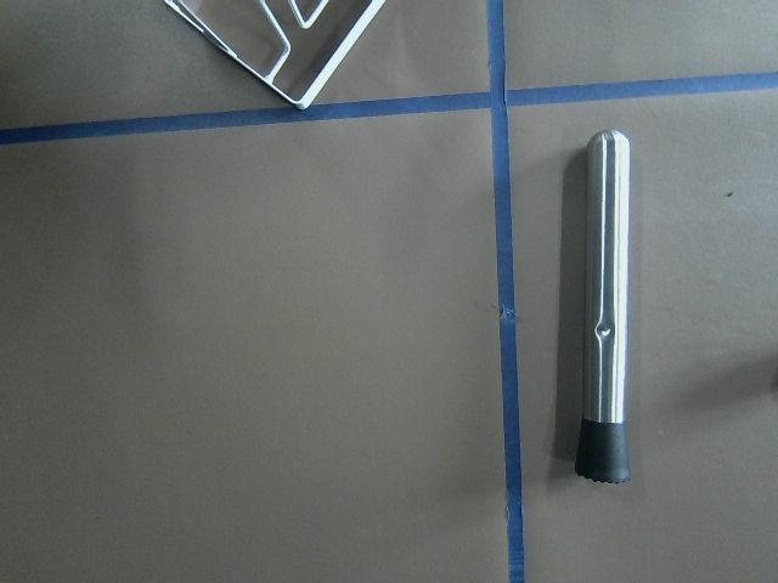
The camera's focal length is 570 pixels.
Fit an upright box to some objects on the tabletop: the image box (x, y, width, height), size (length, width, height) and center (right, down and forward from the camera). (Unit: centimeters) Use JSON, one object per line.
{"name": "silver metal muddler", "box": [575, 130, 55, 353], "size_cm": [20.6, 2.8, 2.5], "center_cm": [12.9, 0.9, 34.2]}

